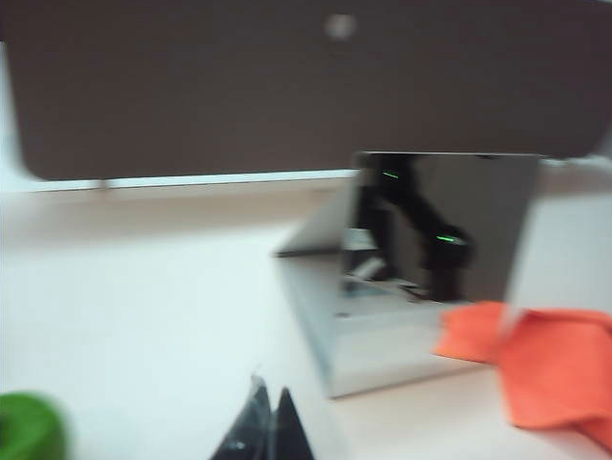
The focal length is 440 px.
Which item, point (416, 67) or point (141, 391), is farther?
point (416, 67)

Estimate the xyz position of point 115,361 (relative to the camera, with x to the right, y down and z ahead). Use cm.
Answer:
(-17.3, 11.9, 40.3)

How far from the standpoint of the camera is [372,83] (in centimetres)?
69.3

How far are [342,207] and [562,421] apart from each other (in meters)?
0.287

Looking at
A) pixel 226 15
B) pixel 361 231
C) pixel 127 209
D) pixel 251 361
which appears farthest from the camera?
pixel 127 209

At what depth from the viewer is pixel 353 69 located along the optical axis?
0.665 meters

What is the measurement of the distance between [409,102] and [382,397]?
1.665ft

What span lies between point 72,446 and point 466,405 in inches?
13.72

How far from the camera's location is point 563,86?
34.21 inches

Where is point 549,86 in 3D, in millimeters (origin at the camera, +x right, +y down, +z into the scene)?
(478, -281, 854)

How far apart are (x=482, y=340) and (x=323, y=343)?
186mm

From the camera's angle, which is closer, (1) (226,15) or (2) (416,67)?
(1) (226,15)

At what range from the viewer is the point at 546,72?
828 mm

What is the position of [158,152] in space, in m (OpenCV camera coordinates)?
(-0.209, -0.109, 0.625)

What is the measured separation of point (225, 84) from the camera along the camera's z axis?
1.980 feet

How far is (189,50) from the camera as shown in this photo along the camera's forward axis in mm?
560

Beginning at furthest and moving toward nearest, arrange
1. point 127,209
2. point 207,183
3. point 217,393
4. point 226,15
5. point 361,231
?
point 207,183
point 127,209
point 226,15
point 217,393
point 361,231

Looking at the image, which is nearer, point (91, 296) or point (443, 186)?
point (443, 186)

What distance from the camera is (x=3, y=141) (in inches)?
26.99

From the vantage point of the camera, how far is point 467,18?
0.687m

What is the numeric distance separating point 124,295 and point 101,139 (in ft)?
0.767

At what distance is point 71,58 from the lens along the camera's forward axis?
0.516 metres

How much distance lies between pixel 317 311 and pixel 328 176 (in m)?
0.349
